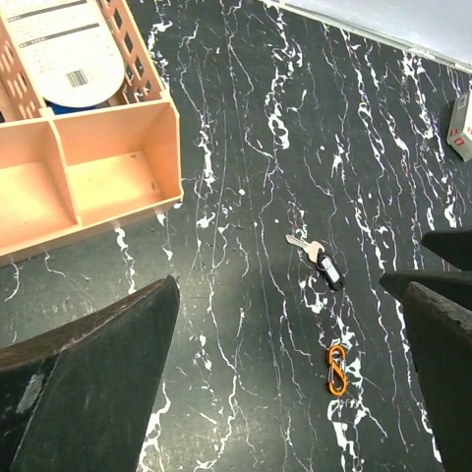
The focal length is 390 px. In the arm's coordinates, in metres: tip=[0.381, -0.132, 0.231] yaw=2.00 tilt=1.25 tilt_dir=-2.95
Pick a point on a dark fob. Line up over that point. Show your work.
Dark fob: at (330, 274)
Spot straight below the gripper: (143, 324)
Offset right in the image ≈ 0.197 m
Offset up in the image ≈ 0.066 m
Image right, in the arm's axes = (cos(yaw), sin(yaw)) = (cos(2.00), sin(2.00)) = (-0.416, 0.909)
Image up, in the arm's axes = (-sin(yaw), cos(yaw)) = (-0.909, -0.416)
Move = offset right × image right + offset up × image up = 0.197 × (-0.416, 0.909) + 0.066 × (-0.909, -0.416) = (-0.142, 0.152) m
Target = tip + move = (0.381, -0.132) + (-0.142, 0.152) = (0.239, 0.020) m
Distance to move = √((-0.142)² + 0.152²) = 0.208 m
Lined up before the move (within 0.02 m)? 0.208 ≥ 0.02, so no
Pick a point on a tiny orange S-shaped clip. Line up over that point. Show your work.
Tiny orange S-shaped clip: at (335, 370)
Spot straight below the gripper: (143, 324)
Offset right in the image ≈ 0.201 m
Offset up in the image ≈ -0.037 m
Image right, in the arm's axes = (cos(yaw), sin(yaw)) = (cos(2.00), sin(2.00)) = (-0.416, 0.909)
Image up, in the arm's axes = (-sin(yaw), cos(yaw)) = (-0.909, -0.416)
Move = offset right × image right + offset up × image up = 0.201 × (-0.416, 0.909) + (-0.037) × (-0.909, -0.416) = (-0.050, 0.198) m
Target = tip + move = (0.381, -0.132) + (-0.050, 0.198) = (0.331, 0.066) m
Distance to move = √((-0.050)² + 0.198²) = 0.204 m
Lined up before the move (within 0.02 m)? 0.204 ≥ 0.02, so no
